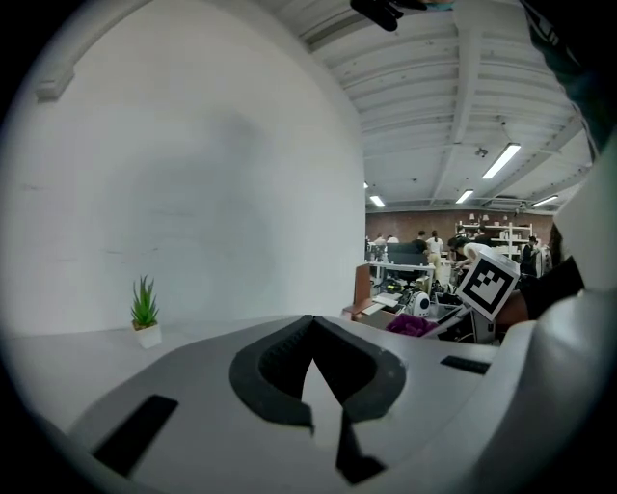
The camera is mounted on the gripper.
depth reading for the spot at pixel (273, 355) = 6.4cm.
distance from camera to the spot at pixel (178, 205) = 27.8cm.
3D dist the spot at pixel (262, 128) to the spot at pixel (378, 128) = 203.5cm.
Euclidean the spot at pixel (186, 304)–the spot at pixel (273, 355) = 38.7cm.
